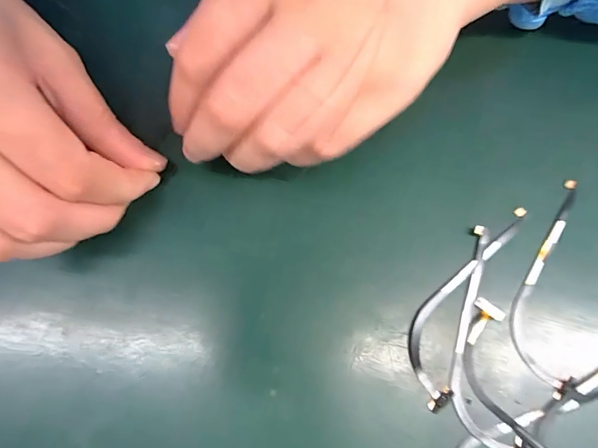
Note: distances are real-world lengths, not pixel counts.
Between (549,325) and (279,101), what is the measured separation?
0.447 ft

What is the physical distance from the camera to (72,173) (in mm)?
145

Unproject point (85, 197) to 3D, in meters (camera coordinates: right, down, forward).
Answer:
(-0.072, -0.009, 0.151)

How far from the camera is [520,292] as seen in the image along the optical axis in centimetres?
17.5

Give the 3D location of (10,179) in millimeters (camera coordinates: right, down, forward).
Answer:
(-89, -14, 139)

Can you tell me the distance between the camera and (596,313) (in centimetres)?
17.3

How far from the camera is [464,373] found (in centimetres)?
16.8

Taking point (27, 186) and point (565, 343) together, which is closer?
point (27, 186)

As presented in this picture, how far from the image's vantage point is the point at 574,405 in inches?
6.46

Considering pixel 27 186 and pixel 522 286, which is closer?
pixel 27 186

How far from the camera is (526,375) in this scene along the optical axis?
16.9 cm

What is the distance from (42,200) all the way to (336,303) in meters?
0.42

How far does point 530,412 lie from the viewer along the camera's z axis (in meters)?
0.17

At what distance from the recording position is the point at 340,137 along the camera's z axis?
150mm

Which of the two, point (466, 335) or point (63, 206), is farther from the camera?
point (466, 335)

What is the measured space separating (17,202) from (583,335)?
8.19 inches

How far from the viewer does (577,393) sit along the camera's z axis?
16.4 centimetres

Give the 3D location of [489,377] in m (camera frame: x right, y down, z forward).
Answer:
(0.073, 0.058, 0.169)

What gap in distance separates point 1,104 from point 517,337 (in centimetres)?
19.3

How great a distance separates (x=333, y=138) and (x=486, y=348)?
0.329 ft

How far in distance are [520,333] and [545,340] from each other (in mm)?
10
